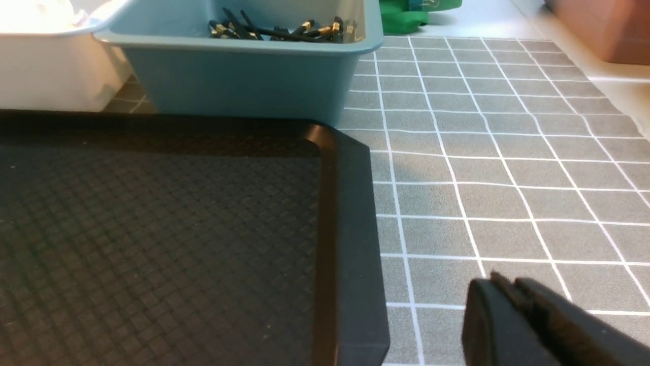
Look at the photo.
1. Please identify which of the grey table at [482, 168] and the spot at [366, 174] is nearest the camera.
the spot at [366, 174]
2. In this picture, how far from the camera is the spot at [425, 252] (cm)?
approx. 31.2 centimeters
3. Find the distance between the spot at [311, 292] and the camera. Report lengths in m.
approx. 0.274 meters
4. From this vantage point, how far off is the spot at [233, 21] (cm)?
approx. 57.6 centimeters
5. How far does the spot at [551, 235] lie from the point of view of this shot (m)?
approx. 0.331 meters
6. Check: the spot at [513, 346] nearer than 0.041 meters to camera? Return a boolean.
false
